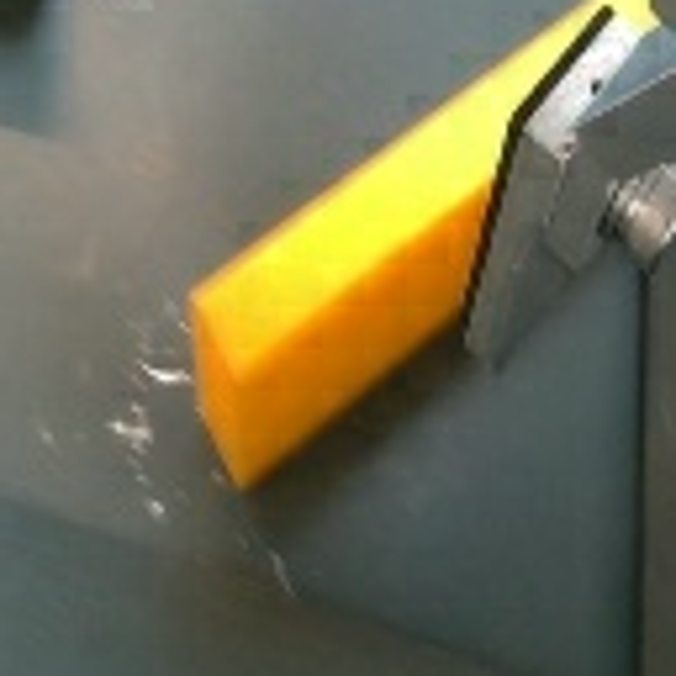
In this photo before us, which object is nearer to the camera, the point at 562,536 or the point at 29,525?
the point at 29,525

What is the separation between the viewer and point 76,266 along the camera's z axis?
0.242 metres

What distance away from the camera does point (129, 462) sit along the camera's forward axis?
0.222 meters

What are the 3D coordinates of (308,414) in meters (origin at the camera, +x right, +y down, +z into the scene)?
(-0.008, 0.014, 0.212)

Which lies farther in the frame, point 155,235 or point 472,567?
point 155,235

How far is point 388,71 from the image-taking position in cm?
27.8

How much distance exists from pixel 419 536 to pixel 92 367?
0.318ft

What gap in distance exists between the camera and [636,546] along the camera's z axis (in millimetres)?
227

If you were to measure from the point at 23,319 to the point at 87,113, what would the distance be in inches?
2.32

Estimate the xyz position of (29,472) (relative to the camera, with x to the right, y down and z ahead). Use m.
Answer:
(-0.084, 0.027, 0.218)

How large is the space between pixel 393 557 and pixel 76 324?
0.335 ft

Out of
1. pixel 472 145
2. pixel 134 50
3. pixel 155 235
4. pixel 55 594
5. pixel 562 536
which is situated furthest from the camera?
pixel 134 50

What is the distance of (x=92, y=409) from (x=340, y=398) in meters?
0.069

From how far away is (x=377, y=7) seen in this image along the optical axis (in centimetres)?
28.8

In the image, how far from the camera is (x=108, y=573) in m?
0.191

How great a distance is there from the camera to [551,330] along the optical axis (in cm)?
24.8

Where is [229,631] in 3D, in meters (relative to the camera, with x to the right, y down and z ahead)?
(-0.024, 0.049, 0.186)

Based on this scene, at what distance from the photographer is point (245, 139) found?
263 mm

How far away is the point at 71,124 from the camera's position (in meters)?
0.260

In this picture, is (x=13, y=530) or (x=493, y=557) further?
(x=493, y=557)

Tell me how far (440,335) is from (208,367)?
0.078 meters

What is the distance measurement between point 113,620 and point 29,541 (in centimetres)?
2.9

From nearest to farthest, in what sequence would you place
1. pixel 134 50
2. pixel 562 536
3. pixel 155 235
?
pixel 562 536 → pixel 155 235 → pixel 134 50
